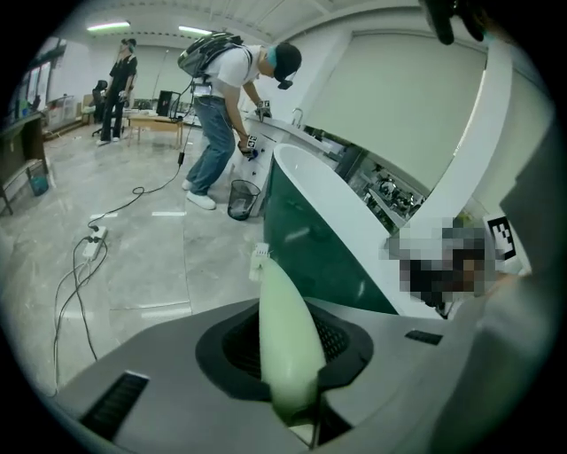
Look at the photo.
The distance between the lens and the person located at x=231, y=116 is 75.6 cm.
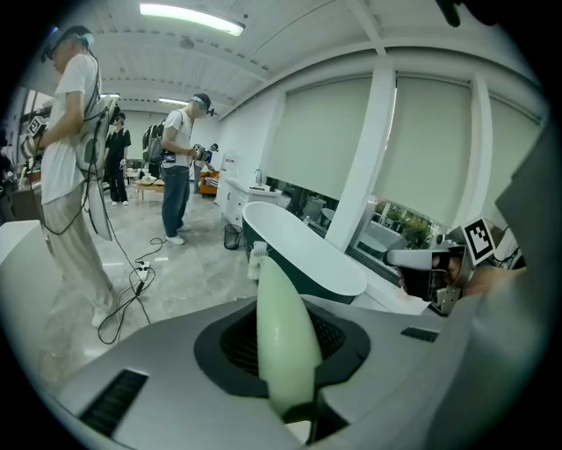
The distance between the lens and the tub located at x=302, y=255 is 145.9 cm.
